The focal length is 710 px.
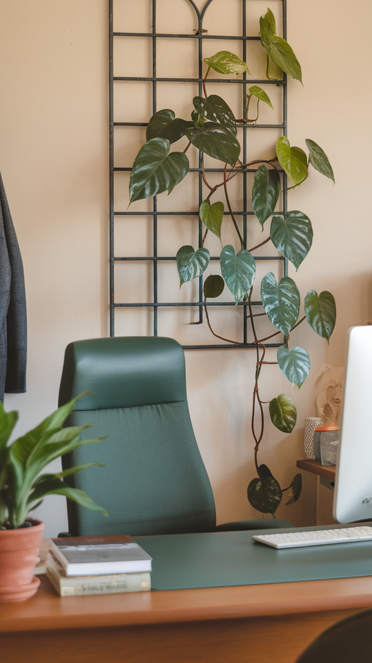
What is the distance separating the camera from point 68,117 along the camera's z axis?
2.73 metres

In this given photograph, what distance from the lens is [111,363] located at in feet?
7.16

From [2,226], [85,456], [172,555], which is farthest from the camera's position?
[2,226]

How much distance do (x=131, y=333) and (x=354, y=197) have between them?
1.10 meters

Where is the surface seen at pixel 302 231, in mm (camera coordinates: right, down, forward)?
(442, -378, 2671)

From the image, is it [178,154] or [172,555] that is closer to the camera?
[172,555]

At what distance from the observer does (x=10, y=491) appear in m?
1.25

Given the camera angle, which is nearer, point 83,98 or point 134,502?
point 134,502

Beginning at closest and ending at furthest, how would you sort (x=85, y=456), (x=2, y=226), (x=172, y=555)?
(x=172, y=555) → (x=85, y=456) → (x=2, y=226)

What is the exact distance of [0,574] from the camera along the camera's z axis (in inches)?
49.6

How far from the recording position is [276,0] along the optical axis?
2.87 m

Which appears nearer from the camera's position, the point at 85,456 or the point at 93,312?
the point at 85,456

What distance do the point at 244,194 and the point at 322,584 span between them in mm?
1824

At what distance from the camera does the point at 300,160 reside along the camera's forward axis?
269cm

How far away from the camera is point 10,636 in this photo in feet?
4.15

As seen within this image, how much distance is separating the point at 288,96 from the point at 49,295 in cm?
128

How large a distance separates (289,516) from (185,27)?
2.04m

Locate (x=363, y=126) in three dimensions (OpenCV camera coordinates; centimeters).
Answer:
(75, -87, 297)

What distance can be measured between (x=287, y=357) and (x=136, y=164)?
904 millimetres

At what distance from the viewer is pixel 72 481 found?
6.70 feet

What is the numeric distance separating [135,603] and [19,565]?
0.71ft

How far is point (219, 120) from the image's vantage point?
2607 mm

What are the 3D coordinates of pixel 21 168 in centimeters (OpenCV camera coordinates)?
(-63, -63, 272)
